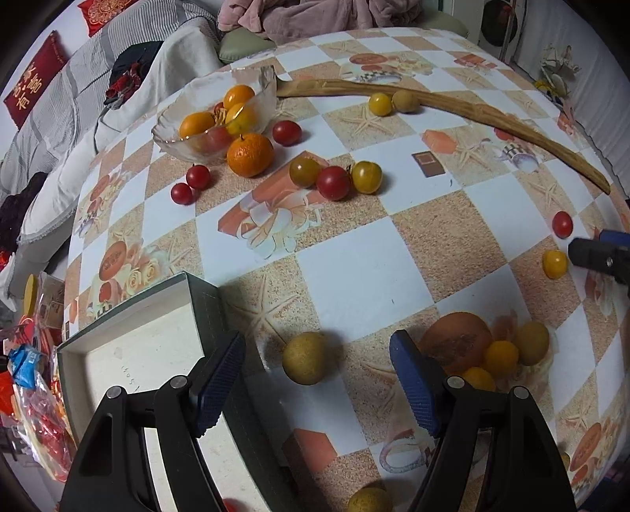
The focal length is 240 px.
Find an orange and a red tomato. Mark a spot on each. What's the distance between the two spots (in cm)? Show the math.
Orange: at (250, 153), depth: about 15.8 cm
Red tomato: at (333, 182), depth: about 14.5 cm
Difference in the image plane: about 6.5 cm
Depth difference = 15.8 - 14.5 = 1.3 cm
Distance = sqrt(difference in the image plane^2 + depth difference^2) = sqrt(6.5^2 + 1.3^2) = 6.6 cm
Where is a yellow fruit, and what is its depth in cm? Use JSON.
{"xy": [499, 363], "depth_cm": 9.8}
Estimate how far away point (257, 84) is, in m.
0.20
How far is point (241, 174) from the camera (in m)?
0.17
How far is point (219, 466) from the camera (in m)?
0.11
